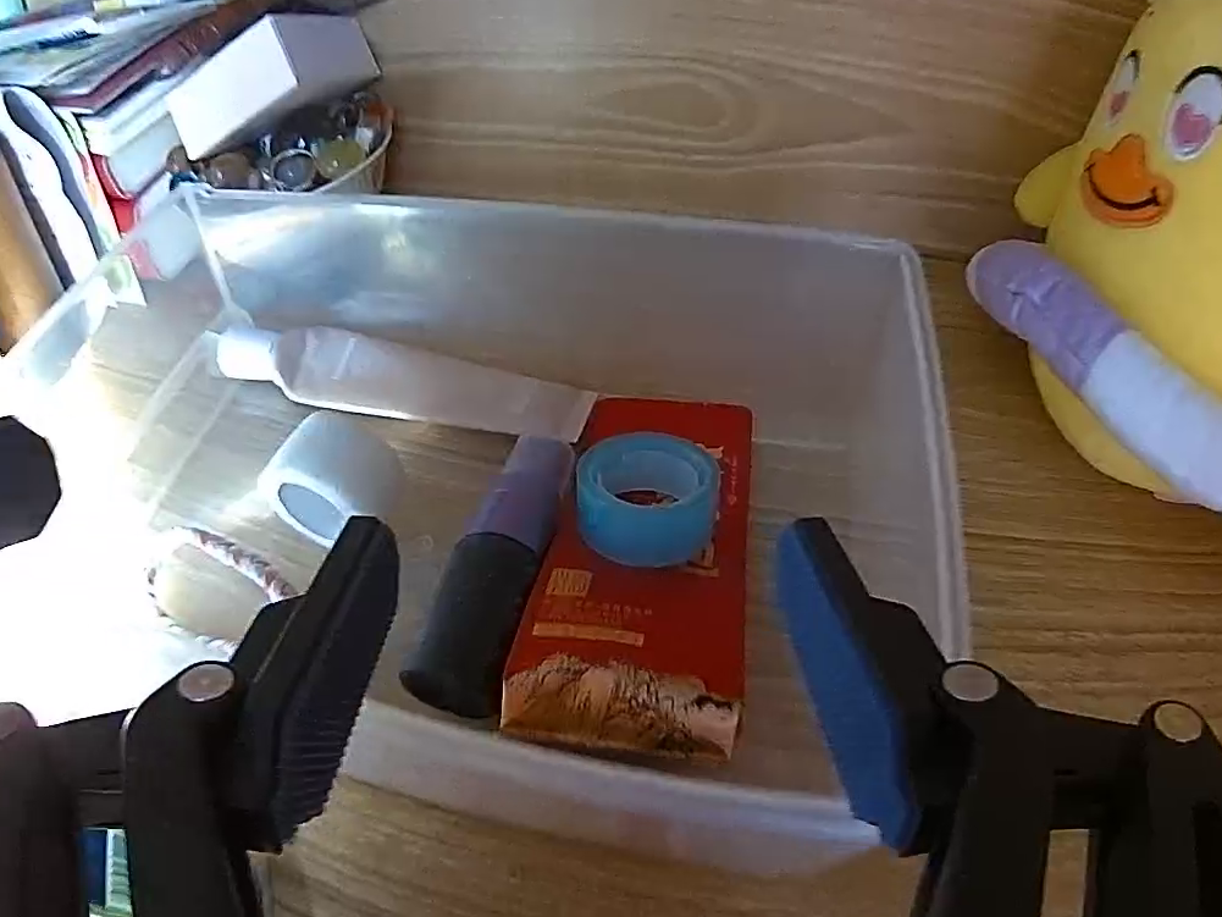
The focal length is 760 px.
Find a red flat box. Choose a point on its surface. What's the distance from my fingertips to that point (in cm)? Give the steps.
Where the fingertips would meet: at (590, 556), depth: about 12.9 cm
Red flat box: at (646, 598), depth: about 17.9 cm
Forward = object depth - fingertip depth = 17.9 - 12.9 = 5.0 cm
Right of the fingertips: about 1.4 cm
Down from the fingertips: about 2.5 cm
Straight-line distance = sqrt(forward^2 + right^2 + down^2) = sqrt(5.0^2 + 1.4^2 + 2.5^2) = 5.8 cm
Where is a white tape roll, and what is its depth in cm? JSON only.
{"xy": [326, 478], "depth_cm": 19.6}
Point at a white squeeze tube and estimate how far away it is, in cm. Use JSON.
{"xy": [401, 380], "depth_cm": 25.8}
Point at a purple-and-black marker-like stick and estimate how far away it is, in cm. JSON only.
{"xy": [491, 574], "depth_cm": 18.4}
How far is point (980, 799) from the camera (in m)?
0.06
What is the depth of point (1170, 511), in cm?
20.5
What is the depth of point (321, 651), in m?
0.08
